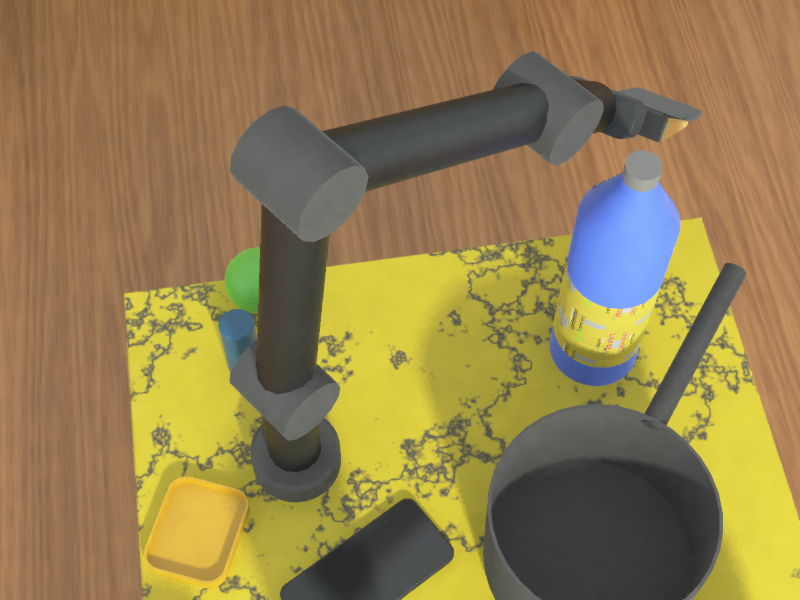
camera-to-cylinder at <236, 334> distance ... 1.24 m
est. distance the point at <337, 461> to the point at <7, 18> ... 1.58 m
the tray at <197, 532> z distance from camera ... 1.23 m
